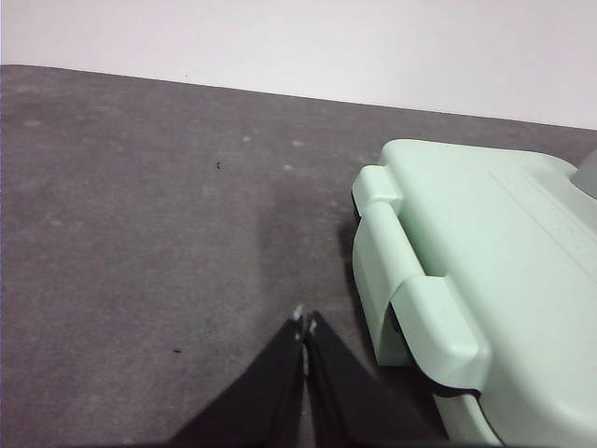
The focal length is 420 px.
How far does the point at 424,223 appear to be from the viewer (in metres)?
0.251

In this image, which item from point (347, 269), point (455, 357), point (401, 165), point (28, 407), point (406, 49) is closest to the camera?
point (455, 357)

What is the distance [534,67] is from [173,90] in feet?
1.921

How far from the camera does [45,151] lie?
0.425 meters

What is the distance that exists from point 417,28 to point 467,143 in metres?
0.197

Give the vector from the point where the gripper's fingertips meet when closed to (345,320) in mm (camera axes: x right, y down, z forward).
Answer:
(26, 36, 168)

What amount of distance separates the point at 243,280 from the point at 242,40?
1.520ft

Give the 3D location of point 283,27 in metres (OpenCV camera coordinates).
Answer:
(-0.034, -0.295, 0.637)

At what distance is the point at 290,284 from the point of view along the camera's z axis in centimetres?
31.4

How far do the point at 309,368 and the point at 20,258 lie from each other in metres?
0.275

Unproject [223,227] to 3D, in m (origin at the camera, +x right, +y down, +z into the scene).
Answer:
(-0.070, 0.002, 0.361)

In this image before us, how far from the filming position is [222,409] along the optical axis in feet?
0.246

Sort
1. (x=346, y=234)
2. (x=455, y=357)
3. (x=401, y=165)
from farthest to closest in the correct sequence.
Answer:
(x=346, y=234) > (x=401, y=165) > (x=455, y=357)

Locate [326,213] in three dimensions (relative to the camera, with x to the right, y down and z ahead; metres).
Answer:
(0.019, -0.011, 0.404)

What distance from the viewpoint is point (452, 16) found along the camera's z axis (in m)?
0.647

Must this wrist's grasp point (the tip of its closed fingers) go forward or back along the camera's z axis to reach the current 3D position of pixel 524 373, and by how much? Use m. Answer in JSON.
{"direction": "forward", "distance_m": 0.043}

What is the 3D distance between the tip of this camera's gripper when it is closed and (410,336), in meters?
0.093

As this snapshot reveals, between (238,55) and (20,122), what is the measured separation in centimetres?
31.6

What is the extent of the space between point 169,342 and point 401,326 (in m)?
0.139

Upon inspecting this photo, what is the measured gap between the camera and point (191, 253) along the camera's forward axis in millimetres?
327

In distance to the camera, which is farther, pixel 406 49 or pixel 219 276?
pixel 406 49

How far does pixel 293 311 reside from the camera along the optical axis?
291 millimetres

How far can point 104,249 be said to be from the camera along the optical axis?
1.037 ft

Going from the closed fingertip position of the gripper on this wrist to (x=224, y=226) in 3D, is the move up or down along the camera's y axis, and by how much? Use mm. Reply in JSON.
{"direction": "up", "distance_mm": 28}

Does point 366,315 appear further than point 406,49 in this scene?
No

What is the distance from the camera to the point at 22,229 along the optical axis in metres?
0.323

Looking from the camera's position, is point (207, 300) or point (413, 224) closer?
point (413, 224)
